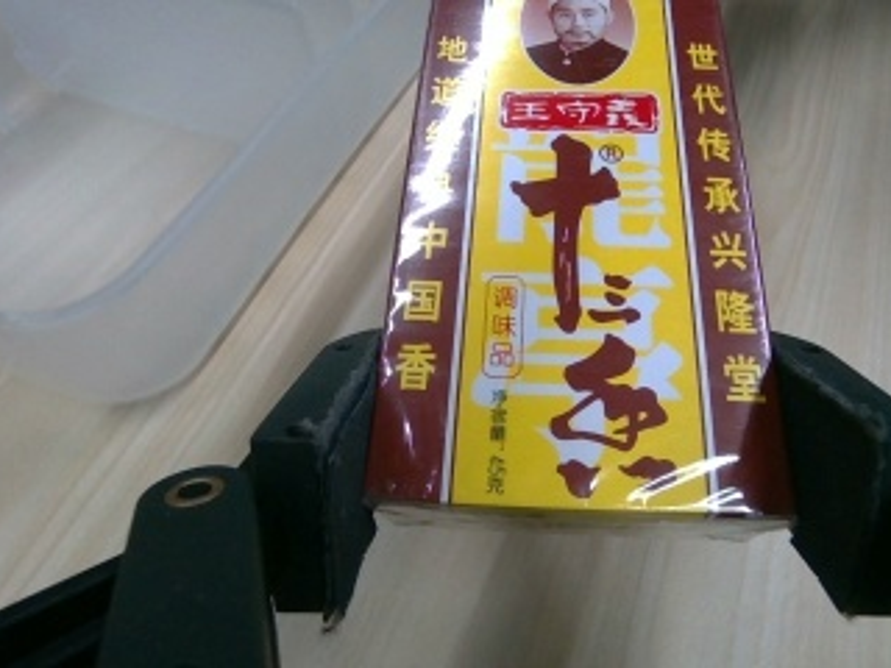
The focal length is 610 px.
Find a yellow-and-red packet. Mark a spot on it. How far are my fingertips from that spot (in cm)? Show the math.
Where the fingertips would meet: at (566, 374), depth: about 11.4 cm
Yellow-and-red packet: at (577, 396), depth: about 8.5 cm
Ahead = object depth - fingertip depth = 8.5 - 11.4 = -2.9 cm
Right of the fingertips: about -0.1 cm
Down from the fingertips: about 0.1 cm
Distance = sqrt(ahead^2 + right^2 + down^2) = sqrt((-2.9)^2 + (-0.1)^2 + 0.1^2) = 2.9 cm
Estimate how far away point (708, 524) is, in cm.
8.2
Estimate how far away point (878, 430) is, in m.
0.068
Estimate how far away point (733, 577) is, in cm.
15.1
